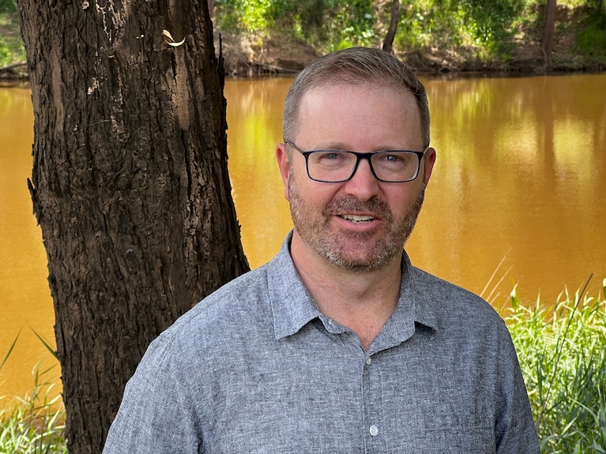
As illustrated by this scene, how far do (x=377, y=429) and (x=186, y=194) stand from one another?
3.96 ft

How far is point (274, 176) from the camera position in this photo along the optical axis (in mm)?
8895

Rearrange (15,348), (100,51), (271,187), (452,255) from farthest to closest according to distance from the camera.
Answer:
1. (271,187)
2. (452,255)
3. (15,348)
4. (100,51)

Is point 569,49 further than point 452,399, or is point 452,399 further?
point 569,49

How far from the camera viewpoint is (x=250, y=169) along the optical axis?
9171 millimetres

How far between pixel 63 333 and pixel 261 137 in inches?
337

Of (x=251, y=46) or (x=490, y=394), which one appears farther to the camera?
(x=251, y=46)

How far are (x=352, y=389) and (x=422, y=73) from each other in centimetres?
1854

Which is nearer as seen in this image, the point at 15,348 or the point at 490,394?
the point at 490,394

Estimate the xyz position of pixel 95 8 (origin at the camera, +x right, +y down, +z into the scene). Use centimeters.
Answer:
(-54, -58, 233)

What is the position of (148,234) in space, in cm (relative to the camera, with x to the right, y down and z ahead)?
(-42, 2, 242)

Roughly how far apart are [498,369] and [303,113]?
566mm

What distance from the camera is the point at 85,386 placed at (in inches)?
99.2

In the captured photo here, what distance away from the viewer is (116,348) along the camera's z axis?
2475 millimetres

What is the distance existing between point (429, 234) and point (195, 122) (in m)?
4.84

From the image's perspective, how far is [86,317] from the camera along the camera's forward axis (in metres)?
2.44

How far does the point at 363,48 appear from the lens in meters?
1.53

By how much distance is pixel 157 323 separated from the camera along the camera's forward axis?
2.48 metres

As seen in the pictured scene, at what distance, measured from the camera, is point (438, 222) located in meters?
7.41

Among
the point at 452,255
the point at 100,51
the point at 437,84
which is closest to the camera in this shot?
the point at 100,51

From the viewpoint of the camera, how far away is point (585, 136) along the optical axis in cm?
1088

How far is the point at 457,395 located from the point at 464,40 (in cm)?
1900

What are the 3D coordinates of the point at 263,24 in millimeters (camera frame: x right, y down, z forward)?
(-824, -4223, 18480)
